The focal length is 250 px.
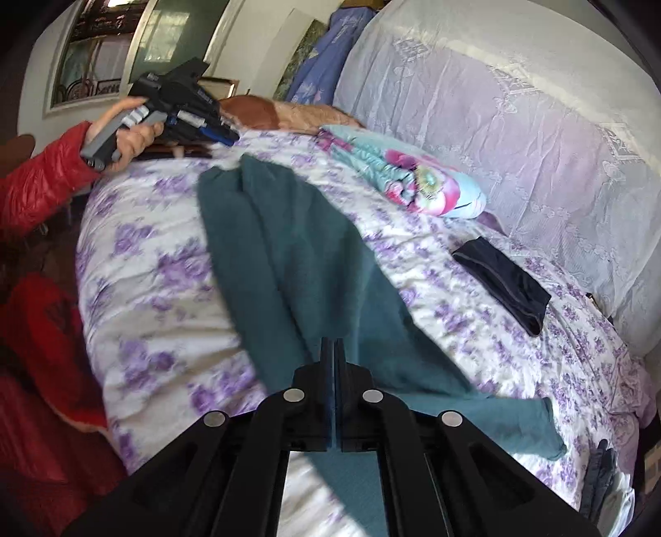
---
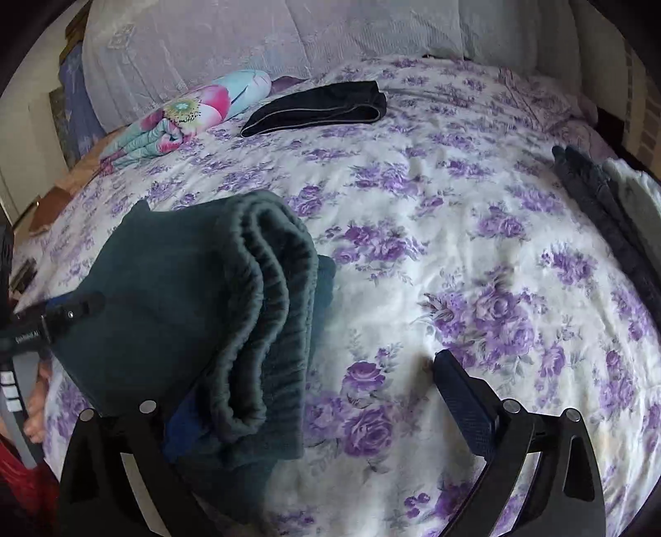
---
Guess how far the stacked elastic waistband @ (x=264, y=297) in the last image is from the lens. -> approx. 10.2 centimetres
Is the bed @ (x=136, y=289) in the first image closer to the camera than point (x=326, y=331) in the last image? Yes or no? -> no
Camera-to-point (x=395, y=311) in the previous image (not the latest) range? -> approx. 25.4 centimetres
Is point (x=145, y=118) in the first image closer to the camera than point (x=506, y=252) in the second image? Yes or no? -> no
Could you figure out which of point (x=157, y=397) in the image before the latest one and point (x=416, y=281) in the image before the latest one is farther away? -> point (x=416, y=281) in the image before the latest one
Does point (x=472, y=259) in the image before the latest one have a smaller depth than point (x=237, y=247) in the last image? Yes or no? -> no
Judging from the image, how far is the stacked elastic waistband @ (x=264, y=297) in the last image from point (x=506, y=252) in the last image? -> approx. 15.8 centimetres
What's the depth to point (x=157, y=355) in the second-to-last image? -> approx. 13.9 centimetres
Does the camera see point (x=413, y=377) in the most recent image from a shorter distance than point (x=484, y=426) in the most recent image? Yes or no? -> no
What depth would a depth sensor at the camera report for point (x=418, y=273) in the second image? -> approx. 14.3 centimetres
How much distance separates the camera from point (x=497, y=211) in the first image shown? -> approx. 72.6 centimetres
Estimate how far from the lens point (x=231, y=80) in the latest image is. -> approx. 49.2 centimetres
